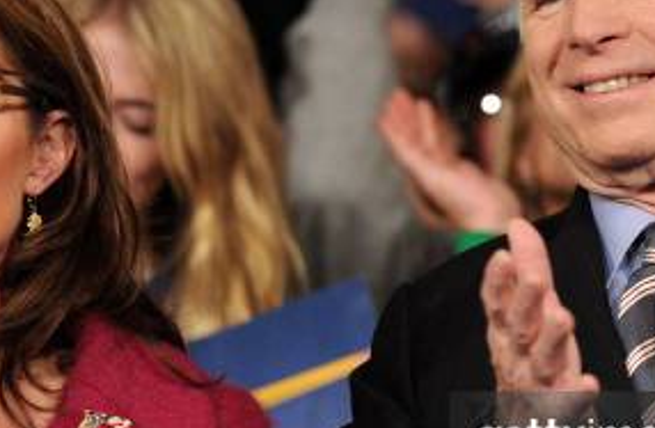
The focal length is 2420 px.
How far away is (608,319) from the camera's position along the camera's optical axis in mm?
2615

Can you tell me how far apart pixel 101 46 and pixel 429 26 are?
731 millimetres

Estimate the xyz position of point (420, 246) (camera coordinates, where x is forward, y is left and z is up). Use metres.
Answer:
(4.10, -0.16, -0.05)

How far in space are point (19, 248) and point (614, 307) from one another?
0.74m

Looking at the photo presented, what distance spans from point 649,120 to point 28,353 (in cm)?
77

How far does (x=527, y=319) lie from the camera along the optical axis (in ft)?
7.68

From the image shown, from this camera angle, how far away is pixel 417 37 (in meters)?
4.49

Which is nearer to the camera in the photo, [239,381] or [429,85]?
[239,381]

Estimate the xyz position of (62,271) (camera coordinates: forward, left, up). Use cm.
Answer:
(291, 32, -7)

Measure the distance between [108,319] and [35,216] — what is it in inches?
6.0

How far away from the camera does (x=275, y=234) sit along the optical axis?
4029 millimetres

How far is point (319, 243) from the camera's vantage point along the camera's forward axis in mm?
4177

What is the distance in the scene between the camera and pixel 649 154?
2.70 meters

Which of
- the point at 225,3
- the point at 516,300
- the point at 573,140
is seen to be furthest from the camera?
the point at 225,3

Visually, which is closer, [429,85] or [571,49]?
[571,49]

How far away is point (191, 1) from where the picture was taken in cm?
409

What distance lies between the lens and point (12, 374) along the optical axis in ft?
9.27

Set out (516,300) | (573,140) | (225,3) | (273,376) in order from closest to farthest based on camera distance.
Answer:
(516,300)
(573,140)
(273,376)
(225,3)

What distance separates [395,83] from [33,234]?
1.43m

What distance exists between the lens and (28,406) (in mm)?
2805

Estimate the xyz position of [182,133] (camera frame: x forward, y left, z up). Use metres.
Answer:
(4.00, 0.24, 0.13)

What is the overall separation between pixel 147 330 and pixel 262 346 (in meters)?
0.56

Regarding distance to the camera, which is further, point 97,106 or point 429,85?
point 429,85
